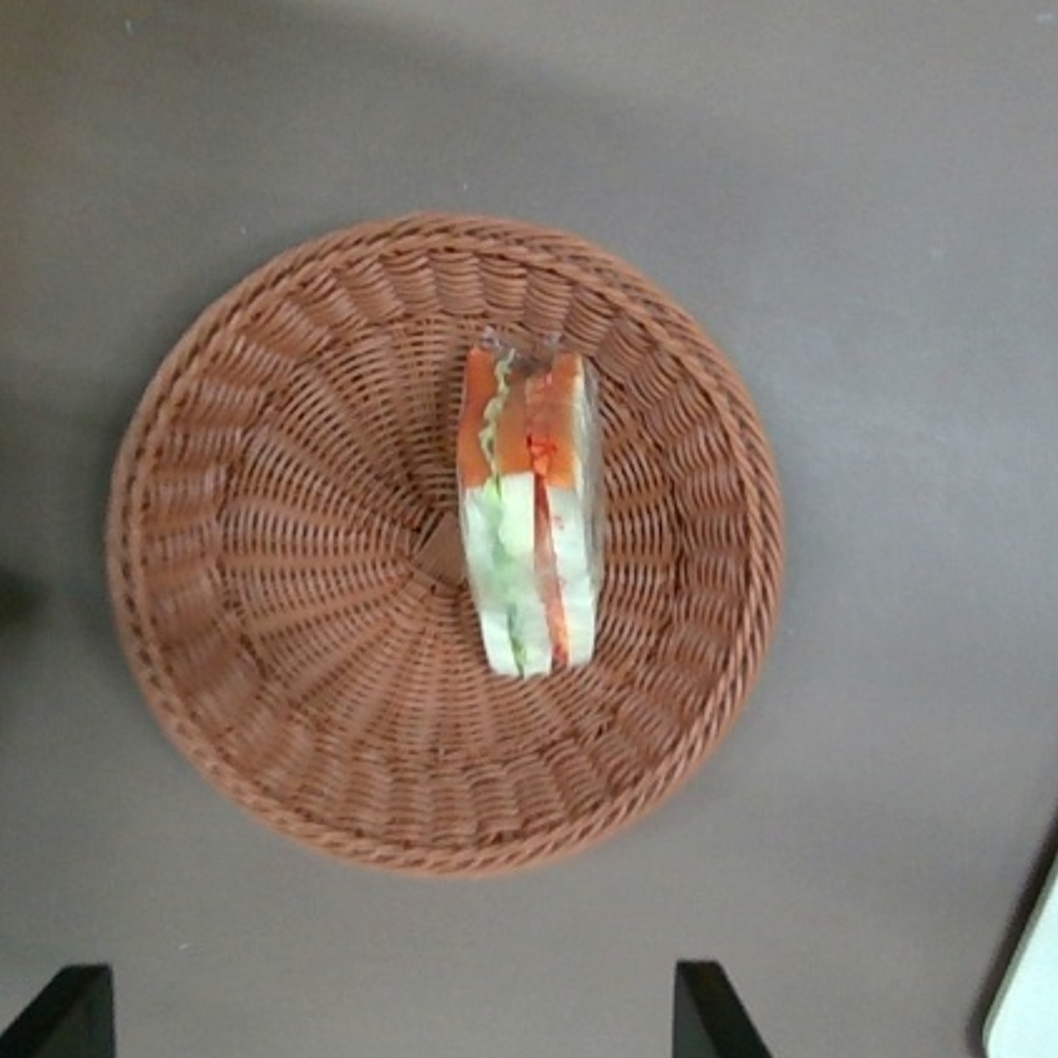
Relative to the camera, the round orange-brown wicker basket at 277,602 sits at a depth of 45.6 cm.
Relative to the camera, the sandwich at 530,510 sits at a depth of 34.7 cm.
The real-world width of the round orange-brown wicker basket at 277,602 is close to 28.9 cm.
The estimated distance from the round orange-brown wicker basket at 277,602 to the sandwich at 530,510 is 16.5 cm.
